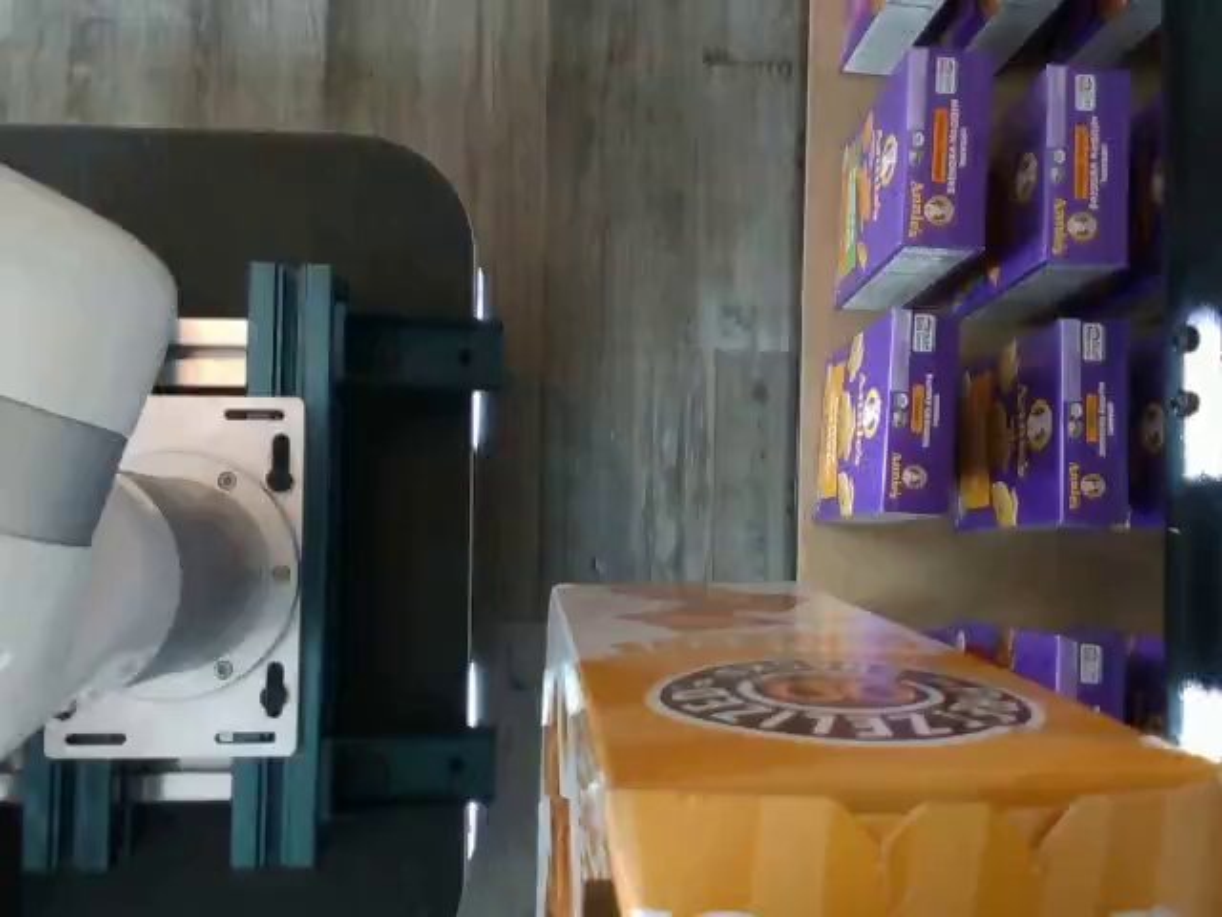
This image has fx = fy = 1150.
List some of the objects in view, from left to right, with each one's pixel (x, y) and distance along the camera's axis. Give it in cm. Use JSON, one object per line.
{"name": "purple snack box", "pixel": [888, 434], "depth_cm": 77.4}
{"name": "purple snack box", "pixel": [915, 172], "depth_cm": 78.5}
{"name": "purple snack box", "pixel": [980, 640], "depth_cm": 90.7}
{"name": "purple snack box", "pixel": [1043, 438], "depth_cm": 80.8}
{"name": "purple snack box", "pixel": [1049, 660], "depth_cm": 78.3}
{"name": "purple snack box", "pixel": [1058, 213], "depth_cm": 79.0}
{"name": "purple snack box", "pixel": [1102, 652], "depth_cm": 76.7}
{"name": "purple snack box", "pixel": [1146, 681], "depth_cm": 80.0}
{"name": "purple snack box", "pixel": [1148, 405], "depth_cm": 79.7}

